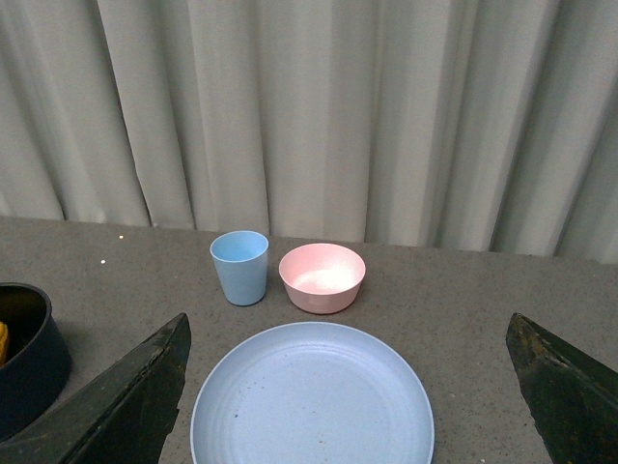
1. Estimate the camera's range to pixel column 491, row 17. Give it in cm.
About 51.1 centimetres.
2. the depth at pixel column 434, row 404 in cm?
About 39.9 centimetres.
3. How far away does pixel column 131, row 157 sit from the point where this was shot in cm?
About 66.7 centimetres.
